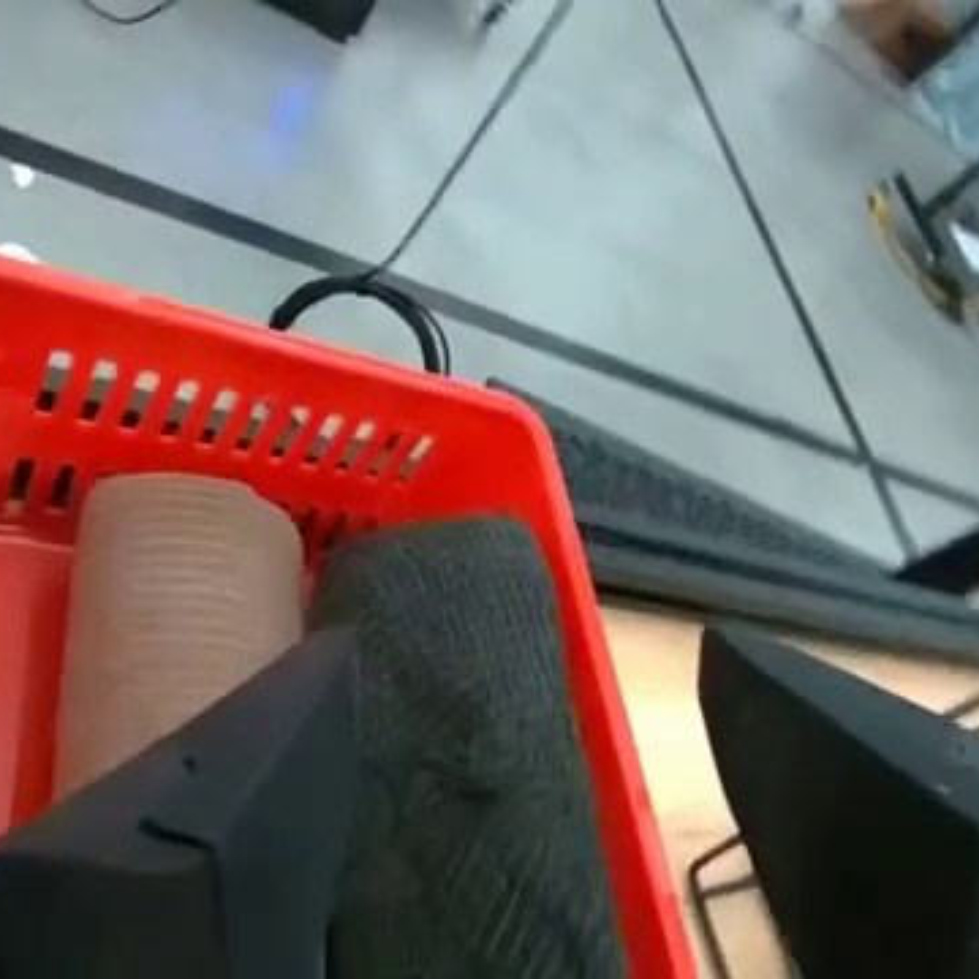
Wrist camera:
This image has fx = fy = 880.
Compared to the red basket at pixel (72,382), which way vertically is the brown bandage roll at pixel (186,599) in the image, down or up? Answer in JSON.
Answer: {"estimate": "down"}
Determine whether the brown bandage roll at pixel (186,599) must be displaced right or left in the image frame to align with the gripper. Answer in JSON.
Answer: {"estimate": "right"}
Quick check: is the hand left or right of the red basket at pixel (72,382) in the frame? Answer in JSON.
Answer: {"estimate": "right"}
